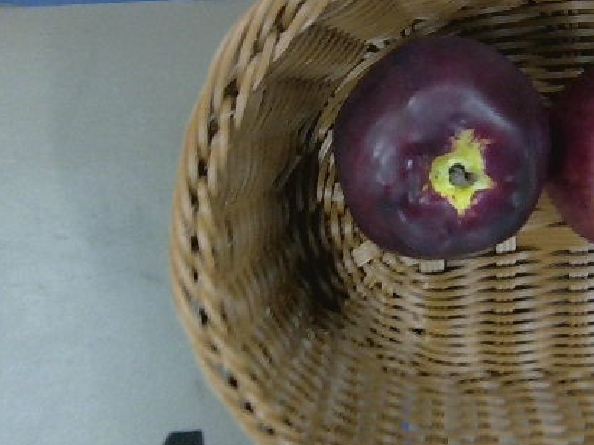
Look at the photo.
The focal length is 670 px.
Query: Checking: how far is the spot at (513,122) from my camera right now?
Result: 8.4 inches
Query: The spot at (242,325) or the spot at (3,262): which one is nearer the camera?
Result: The spot at (242,325)
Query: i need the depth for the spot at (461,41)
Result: 9.0 inches
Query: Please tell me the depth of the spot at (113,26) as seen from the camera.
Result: 11.7 inches
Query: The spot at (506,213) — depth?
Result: 8.7 inches
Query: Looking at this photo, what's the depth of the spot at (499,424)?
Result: 11.4 inches
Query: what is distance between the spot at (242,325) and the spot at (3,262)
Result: 5.4 inches
